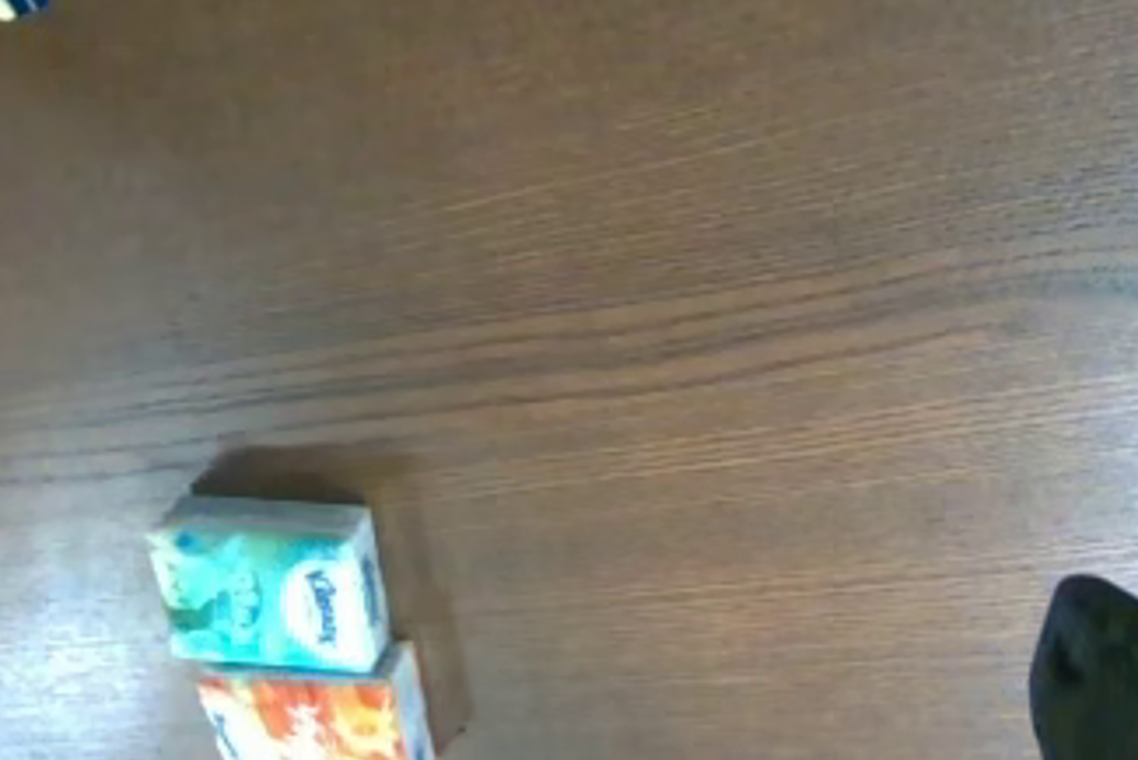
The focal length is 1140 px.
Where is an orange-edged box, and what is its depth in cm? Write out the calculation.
Position in the image: (323, 737)
Edges: (223, 751), (424, 722)
Size in pixels = √((424 - 223)² + (751 - 722)²) = 203 px
Real size ≈ 7.4 cm
Depth = focal length × real size / size in pixels = 1140 × 7.4 / 203 = 41.6 cm
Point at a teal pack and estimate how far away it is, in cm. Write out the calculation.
Position in the image: (267, 565)
Edges: (264, 664), (275, 503)
Size in pixels = √((275 - 264)² + (664 - 503)²) = 161 px
Real size ≈ 5.5 cm
Depth = focal length × real size / size in pixels = 1140 × 5.5 / 161 = 38.9 cm
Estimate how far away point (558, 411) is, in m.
0.35
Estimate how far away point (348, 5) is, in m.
0.34
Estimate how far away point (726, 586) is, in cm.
35.6
